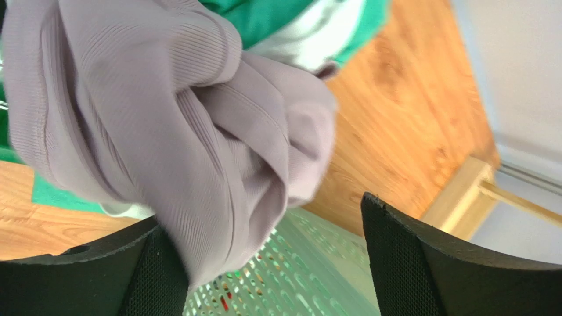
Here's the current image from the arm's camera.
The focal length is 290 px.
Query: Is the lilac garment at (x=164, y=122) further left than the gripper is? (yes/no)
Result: yes
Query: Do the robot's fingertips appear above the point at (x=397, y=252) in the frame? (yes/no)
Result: yes
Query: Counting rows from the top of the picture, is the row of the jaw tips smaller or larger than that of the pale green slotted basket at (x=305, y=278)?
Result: smaller
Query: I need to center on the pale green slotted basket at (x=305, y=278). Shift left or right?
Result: right
